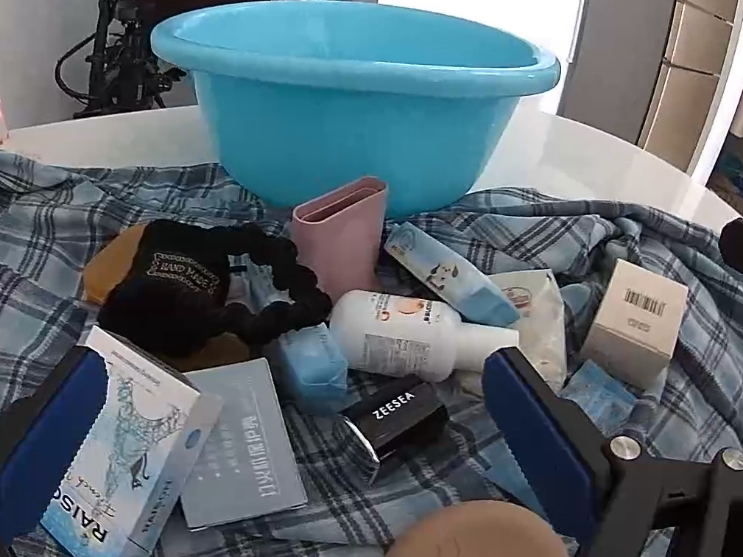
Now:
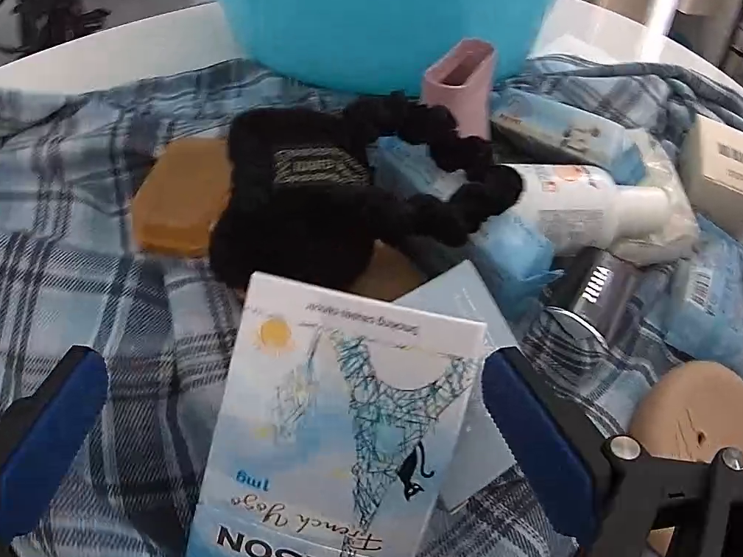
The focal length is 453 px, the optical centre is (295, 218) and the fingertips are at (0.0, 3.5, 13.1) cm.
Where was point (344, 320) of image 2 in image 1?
[126, 365]
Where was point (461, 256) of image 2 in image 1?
[263, 353]
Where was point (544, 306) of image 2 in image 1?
[341, 413]
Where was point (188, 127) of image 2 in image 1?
[150, 216]
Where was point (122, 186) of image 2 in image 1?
[92, 250]
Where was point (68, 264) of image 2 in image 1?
[26, 295]
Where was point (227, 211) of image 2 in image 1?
[116, 286]
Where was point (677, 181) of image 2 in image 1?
[560, 324]
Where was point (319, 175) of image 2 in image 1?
[173, 275]
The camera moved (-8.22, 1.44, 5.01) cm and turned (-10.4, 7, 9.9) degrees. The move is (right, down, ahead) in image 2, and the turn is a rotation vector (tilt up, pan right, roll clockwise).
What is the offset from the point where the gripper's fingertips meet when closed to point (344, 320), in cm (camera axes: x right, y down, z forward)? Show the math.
In image 1: (126, 365)
Lens distortion: too large to triangulate
Depth ≈ 9.8 cm
Right of the camera = (x − centre x) × depth ÷ focal length = (344 − 295) × 9.8 ÷ 453 = 1.1 cm
Down from the camera = (y − centre y) × depth ÷ focal length = (320 − 218) × 9.8 ÷ 453 = 2.2 cm
Offset = (right, down, depth) − fingertips = (1.1, 2.2, 9.8) − (0.0, 3.5, 13.1) = (1.1, -1.3, -3.3) cm
Would the fingertips close on that exact spot? no
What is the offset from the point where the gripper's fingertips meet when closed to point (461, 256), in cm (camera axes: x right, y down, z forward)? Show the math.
In image 1: (263, 353)
Lens distortion: small
Without the rotation = (263, 353) rotated by (10.4, -7, -9.9) degrees = (225, 277)
Parallax in x = 225 − 461 = -236 px
Pixels from centre = 225 − 295 = -70 px
Depth = (focal length × move right − pixels from centre × move ahead) ÷ parallax = (453 × (-8.22) − (-70) × 5.01) ÷ (-236) = (-3723.66 − (-350.7)) ÷ (-236) = -3372.96 ÷ (-236) = 14.3 cm
Right of the camera ≈ 5.5 cm
Down from the camera ≈ 1.2 cm
Offset = (right, down, depth) − fingertips = (5.5, 1.2, 14.3) − (0.0, 3.5, 13.1) = (5.5, -2.3, 1.2) cm
Would the fingertips close on that exact spot? no
